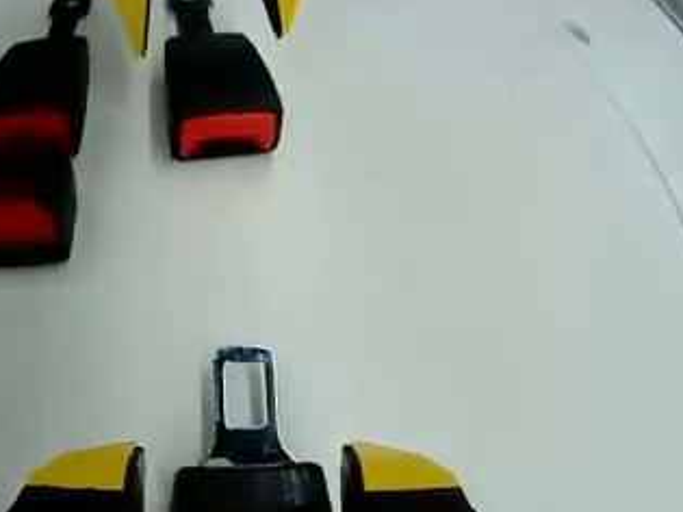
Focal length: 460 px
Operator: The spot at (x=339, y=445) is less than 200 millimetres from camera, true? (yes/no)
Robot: yes
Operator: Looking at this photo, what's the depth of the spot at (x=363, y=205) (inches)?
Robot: The estimated depth of the spot at (x=363, y=205) from the camera is 8.6 inches.
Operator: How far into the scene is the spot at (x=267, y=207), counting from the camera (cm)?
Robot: Seen from the camera, the spot at (x=267, y=207) lies at a depth of 20.1 centimetres.
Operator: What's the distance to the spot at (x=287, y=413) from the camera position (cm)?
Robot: The camera sees the spot at (x=287, y=413) at a depth of 15.9 centimetres.
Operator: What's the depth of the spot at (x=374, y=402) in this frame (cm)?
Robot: The depth of the spot at (x=374, y=402) is 17.2 centimetres.
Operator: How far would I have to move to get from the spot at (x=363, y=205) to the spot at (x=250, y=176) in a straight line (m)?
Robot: Taking depth into account, the spot at (x=363, y=205) and the spot at (x=250, y=176) are 0.055 metres apart.
